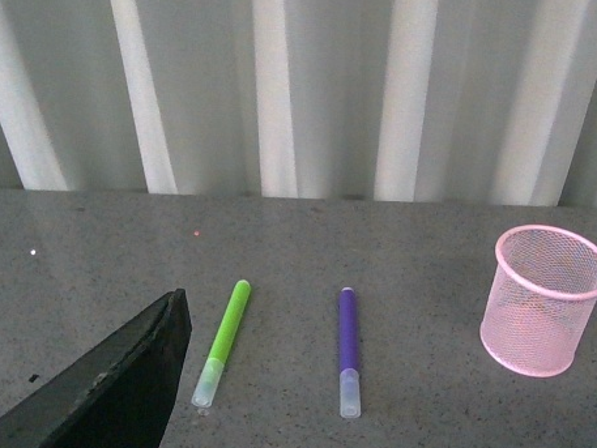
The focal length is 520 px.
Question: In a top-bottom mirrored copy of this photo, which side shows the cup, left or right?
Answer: right

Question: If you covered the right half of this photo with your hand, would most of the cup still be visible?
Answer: no

